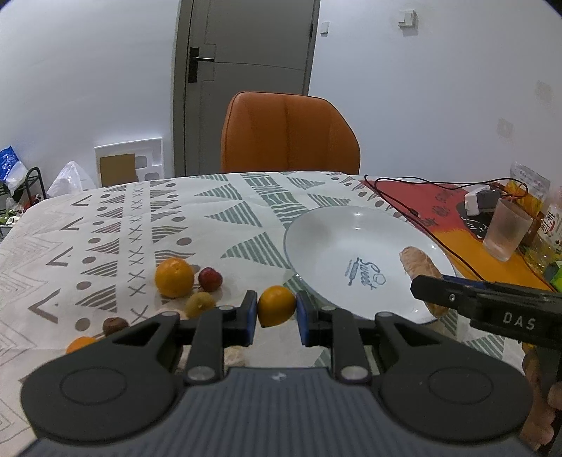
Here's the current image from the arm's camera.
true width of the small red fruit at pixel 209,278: 2.4 centimetres
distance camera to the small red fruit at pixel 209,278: 24.7 centimetres
